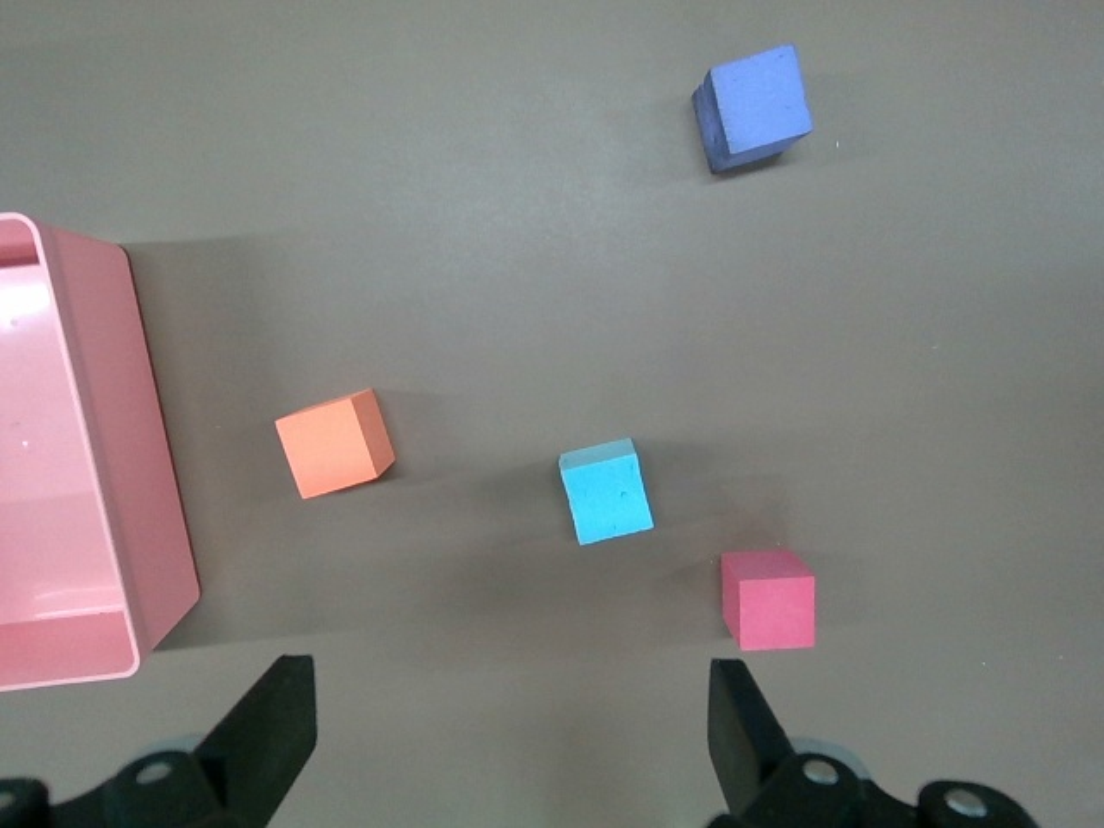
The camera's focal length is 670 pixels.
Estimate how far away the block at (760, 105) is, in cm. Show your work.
Physical size: about 7.3 cm
Edges: (700, 124), (802, 93)
Apparent size = sqrt((802 - 700)^2 + (124 - 93)^2) = 107 px
Depth = focal length * physical size / apparent size = 670 * 7.3 / 107 = 45.7 cm
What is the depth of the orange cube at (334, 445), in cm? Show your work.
Physical size: about 7.7 cm
Edges: (288, 460), (385, 429)
Apparent size = sqrt((385 - 288)^2 + (460 - 429)^2) = 102 px
Depth = focal length * physical size / apparent size = 670 * 7.7 / 102 = 50.6 cm
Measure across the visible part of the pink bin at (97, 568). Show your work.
Physical size: about 31.6 cm
Edges: (99, 242), (99, 678)
Apparent size = 678 - 242 = 436 px
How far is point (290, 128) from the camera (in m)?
0.508
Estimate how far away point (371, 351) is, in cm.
53.7
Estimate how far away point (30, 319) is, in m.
0.529
